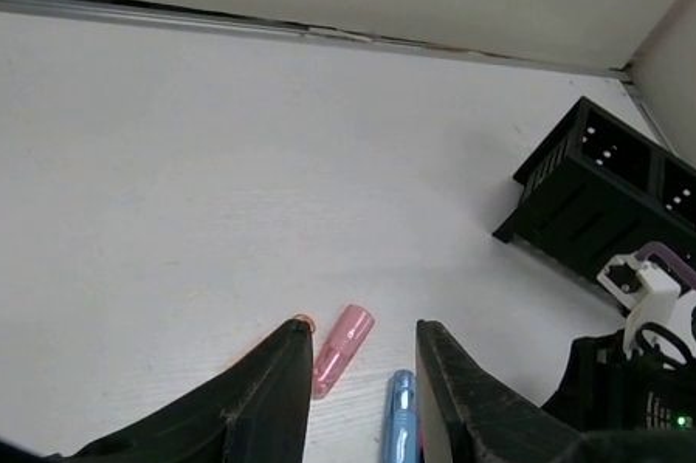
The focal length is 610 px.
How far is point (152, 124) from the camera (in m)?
0.54
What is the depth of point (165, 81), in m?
0.57
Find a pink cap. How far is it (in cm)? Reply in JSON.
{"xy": [355, 322], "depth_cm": 49.8}
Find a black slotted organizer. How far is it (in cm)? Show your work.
Location: (606, 194)
Edge pixels: (585, 276), (666, 151)
Span in pixels = sqrt((666 - 585)^2 + (276 - 151)^2) = 149 px
Physical span ≈ 14.7 cm
Depth = focal length * physical span / span in pixels = 610 * 14.7 / 149 = 60.2 cm
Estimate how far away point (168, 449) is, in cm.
7.1
